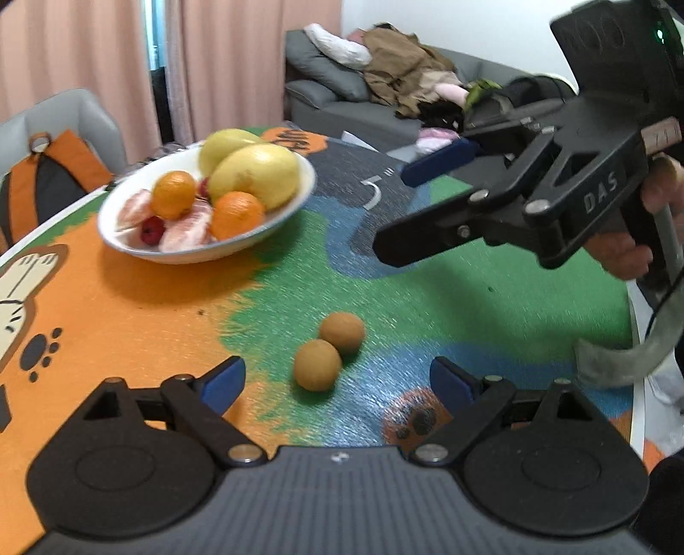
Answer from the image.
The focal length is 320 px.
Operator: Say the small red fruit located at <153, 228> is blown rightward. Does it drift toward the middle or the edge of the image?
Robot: the middle
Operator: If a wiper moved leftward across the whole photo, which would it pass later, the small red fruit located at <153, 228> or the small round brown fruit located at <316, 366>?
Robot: the small red fruit
